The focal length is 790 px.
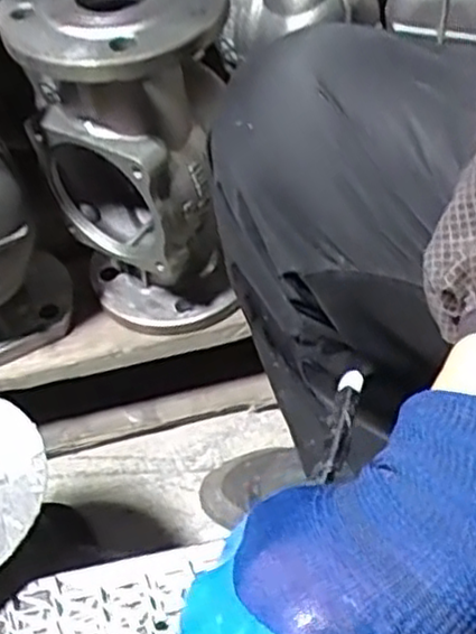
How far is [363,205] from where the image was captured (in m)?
0.384

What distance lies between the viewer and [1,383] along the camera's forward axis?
0.711 meters

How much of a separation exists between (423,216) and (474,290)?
0.095 m

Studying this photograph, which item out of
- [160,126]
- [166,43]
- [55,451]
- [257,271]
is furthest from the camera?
[55,451]

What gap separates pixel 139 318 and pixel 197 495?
0.182 meters

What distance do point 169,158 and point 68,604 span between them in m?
0.322

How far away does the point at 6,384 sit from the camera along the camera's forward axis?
71.2 centimetres

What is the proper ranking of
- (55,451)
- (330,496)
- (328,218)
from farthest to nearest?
(55,451) → (328,218) → (330,496)

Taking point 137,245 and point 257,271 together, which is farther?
point 137,245

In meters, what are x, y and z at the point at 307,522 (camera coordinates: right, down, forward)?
(0.023, 0.067, 0.253)

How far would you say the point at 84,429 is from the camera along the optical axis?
2.635 ft

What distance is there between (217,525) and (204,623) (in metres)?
0.492

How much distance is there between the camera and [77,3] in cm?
52.9

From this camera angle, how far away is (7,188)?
0.592m

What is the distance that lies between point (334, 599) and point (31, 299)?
0.553m

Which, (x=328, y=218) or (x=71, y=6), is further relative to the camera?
(x=71, y=6)

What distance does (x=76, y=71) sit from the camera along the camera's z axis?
514 millimetres

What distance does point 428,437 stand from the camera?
263 millimetres

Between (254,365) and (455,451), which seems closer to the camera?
(455,451)

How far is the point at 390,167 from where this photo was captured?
38.0 cm

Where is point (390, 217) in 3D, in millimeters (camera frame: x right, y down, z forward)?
(73, -47, 382)

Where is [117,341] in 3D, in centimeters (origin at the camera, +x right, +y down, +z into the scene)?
(-10.9, 2.2, 71.9)

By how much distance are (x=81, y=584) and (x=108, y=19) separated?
1.165ft
